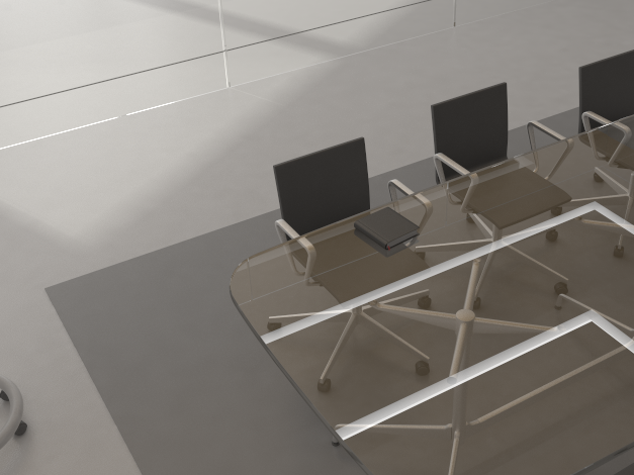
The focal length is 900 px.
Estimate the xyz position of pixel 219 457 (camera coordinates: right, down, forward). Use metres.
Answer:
(-0.36, 0.82, 3.38)

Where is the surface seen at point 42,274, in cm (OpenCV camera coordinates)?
(-132, 18, 437)

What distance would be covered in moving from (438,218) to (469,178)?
32 cm

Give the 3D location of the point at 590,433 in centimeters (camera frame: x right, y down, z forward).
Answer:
(74, 53, 244)

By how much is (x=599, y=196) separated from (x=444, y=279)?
81cm

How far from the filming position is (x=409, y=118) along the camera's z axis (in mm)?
5539

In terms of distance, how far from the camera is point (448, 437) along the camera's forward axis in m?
2.45

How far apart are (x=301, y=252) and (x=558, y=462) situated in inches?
47.4

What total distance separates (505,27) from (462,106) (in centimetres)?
297

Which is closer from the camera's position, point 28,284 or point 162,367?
point 162,367

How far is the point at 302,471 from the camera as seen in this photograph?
10.8ft

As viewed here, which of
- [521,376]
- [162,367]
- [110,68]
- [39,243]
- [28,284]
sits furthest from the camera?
[110,68]

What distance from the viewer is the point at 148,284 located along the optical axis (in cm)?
426

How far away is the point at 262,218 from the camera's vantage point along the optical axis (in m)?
4.68

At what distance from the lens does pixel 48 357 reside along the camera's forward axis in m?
3.88

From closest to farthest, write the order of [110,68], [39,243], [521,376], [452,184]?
[521,376] < [452,184] < [39,243] < [110,68]

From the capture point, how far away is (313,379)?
2662mm

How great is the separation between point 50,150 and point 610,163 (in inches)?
131

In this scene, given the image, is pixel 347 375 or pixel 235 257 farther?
pixel 235 257

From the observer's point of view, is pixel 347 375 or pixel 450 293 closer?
pixel 347 375

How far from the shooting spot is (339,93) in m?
5.87

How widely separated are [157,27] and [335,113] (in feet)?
4.01

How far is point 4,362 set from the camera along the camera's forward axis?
152 inches
